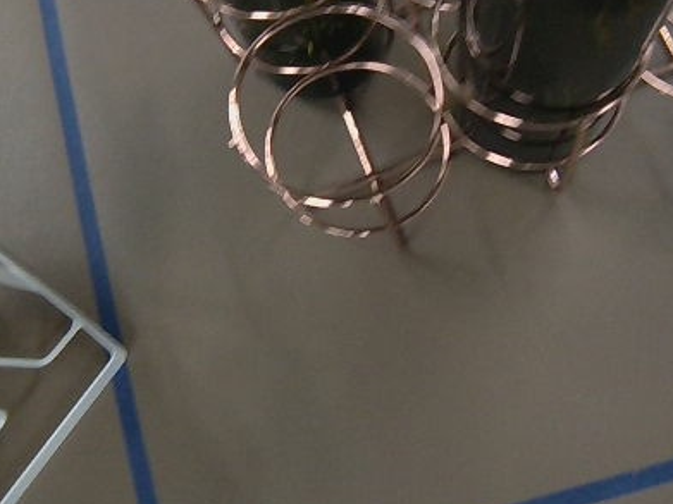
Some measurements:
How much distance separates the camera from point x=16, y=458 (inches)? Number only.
17.0
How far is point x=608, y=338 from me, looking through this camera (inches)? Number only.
15.5
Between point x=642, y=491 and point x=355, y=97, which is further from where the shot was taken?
point x=355, y=97
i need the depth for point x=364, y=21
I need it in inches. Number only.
15.2
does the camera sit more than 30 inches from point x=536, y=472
no
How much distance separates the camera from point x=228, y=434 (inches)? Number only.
16.4
